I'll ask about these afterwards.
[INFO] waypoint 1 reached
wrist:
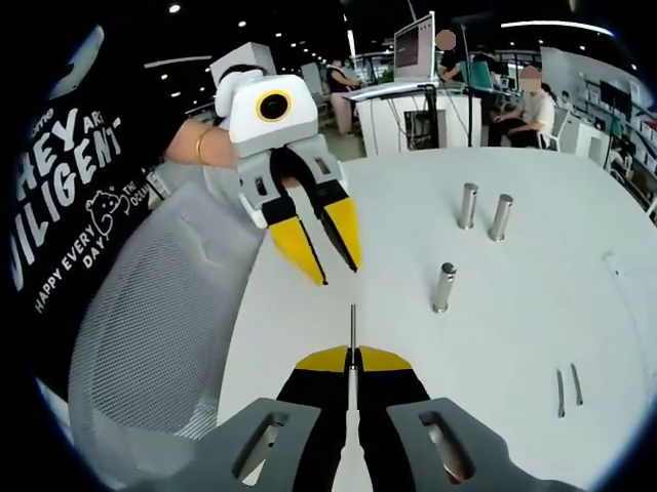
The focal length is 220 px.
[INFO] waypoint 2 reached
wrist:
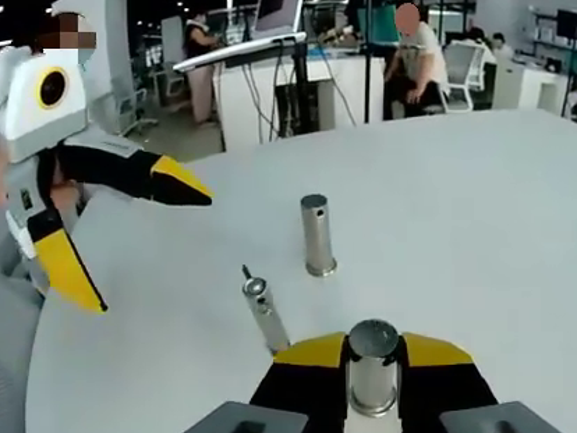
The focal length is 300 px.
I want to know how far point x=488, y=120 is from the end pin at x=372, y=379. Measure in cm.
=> It comes to 64.5cm.
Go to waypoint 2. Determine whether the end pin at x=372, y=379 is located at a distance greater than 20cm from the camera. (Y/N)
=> N
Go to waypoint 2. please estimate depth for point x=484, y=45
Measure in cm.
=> About 231.1cm from the camera.
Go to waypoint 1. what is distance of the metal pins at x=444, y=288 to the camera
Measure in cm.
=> I'd say 16.8cm.
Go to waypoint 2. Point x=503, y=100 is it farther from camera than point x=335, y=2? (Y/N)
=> N
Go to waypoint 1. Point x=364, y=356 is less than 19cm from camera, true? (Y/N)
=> Y
